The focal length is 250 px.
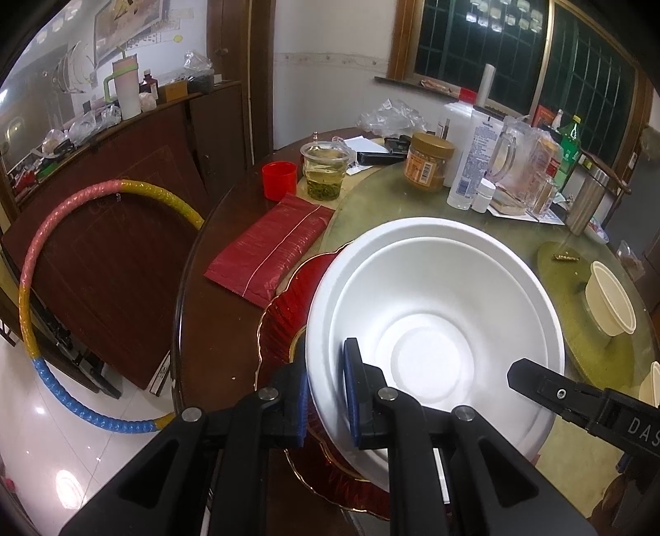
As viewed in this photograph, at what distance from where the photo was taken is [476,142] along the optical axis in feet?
0.877

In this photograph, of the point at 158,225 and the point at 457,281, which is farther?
the point at 158,225

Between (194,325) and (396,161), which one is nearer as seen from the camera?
(194,325)

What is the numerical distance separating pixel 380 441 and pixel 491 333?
4.86 inches

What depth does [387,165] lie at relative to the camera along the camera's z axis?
1.496 feet

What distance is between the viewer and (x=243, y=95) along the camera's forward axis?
103.6 cm

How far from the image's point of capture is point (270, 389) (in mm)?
80

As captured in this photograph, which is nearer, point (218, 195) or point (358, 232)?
point (358, 232)

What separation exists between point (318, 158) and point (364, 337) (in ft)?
0.873

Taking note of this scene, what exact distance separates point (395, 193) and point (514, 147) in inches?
9.80

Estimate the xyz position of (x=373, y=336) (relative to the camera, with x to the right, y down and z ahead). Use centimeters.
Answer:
(2.7, 3.4, 14.6)

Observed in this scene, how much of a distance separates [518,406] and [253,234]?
0.295m

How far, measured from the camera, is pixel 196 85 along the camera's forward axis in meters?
0.736

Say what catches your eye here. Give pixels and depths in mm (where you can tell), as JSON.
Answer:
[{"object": "tea cup", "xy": [324, 173], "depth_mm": 336}, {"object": "red packet", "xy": [268, 248], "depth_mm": 271}, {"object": "red cup", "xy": [279, 179], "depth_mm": 336}, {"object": "hula hoop", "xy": [24, 300]}, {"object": "jar", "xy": [427, 163], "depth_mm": 326}, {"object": "white foam bowl", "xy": [433, 313], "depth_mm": 159}]

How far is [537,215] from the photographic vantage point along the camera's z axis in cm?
39.0

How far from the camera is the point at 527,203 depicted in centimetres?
40.1

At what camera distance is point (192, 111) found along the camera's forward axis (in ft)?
2.564

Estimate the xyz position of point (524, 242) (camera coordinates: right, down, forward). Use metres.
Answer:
(0.351, -0.065, 0.348)
